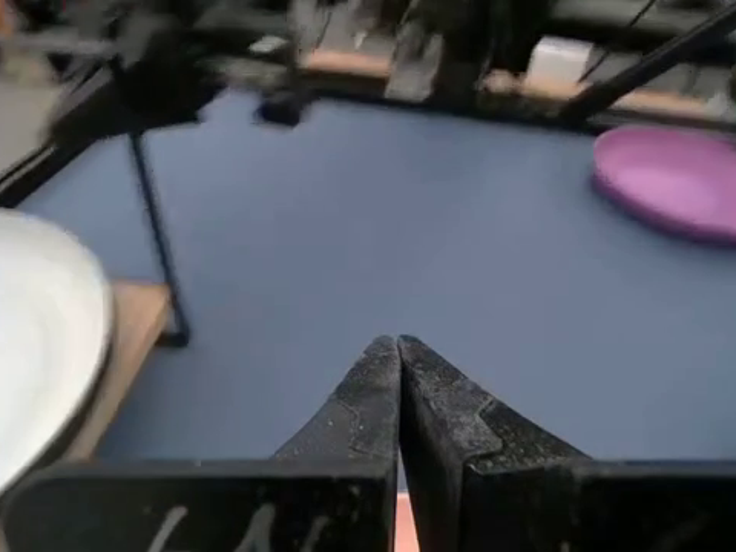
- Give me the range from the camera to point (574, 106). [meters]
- 0.604 m
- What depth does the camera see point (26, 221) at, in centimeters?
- 25.3 cm
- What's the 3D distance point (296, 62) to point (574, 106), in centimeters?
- 46.7 cm
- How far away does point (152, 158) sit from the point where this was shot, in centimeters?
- 47.3 cm
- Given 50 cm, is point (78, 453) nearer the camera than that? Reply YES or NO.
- YES
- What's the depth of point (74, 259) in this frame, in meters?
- 0.245 m
